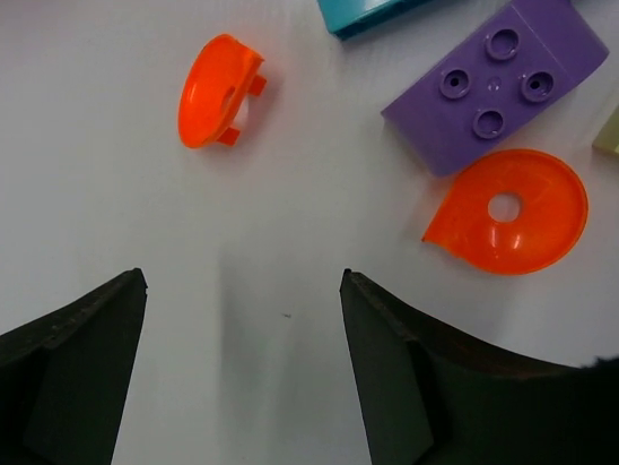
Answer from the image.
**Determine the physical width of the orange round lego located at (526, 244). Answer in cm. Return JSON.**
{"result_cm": 4.7}

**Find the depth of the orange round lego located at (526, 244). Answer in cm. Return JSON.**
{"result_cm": 16.8}

